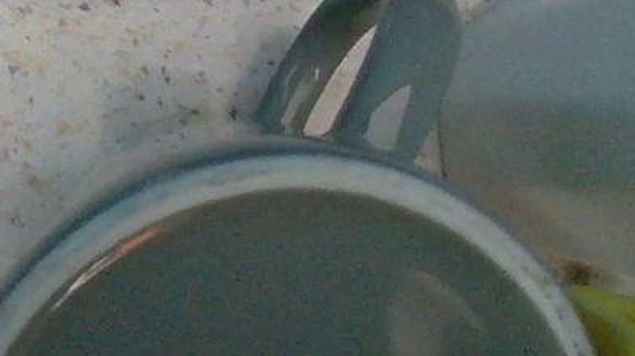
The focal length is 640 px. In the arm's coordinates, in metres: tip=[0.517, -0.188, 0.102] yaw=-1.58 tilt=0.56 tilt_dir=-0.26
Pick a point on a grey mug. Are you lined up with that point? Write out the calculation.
Grey mug: pixel (279, 348)
Where the gripper would land: (239, 317)
Gap right in the picture ≈ 0.001 m
Gap up in the picture ≈ 0.004 m
Picture right, in the arm's axes = (cos(yaw), sin(yaw)) = (cos(-1.58), sin(-1.58)) = (-0.009, -1.000)
Picture up, in the arm's axes = (-sin(yaw), cos(yaw)) = (1.000, -0.009)
Move = gap right × picture right + gap up × picture up = 0.001 × (-0.009, -1.000) + 0.004 × (1.000, -0.009) = (0.004, -0.001) m
Goal = tip + move = (0.517, -0.188) + (0.004, -0.001) = (0.521, -0.189) m
Distance to move = √(0.004² + (-0.001)²) = 0.004 m
Lined up (within 0.02 m)? 0.004 < 0.02, so yes
